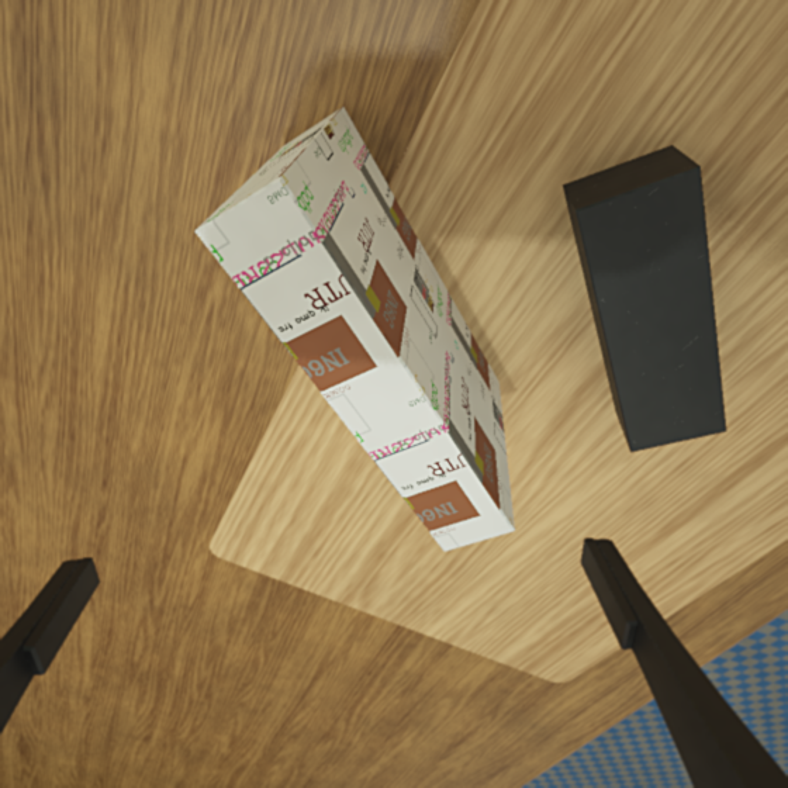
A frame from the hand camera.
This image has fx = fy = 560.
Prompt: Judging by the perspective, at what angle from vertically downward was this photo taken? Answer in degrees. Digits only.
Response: 37

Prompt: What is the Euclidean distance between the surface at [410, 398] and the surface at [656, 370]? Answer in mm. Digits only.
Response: 139

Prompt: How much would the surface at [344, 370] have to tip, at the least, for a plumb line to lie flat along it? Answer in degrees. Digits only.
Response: 90

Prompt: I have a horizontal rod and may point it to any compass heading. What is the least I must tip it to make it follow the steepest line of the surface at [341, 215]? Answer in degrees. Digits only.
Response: 90

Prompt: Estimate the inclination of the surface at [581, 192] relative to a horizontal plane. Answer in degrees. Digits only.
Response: 90

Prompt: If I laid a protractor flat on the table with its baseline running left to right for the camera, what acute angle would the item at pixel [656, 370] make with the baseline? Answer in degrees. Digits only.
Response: 68

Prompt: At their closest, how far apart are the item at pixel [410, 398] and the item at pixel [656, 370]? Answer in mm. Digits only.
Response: 58

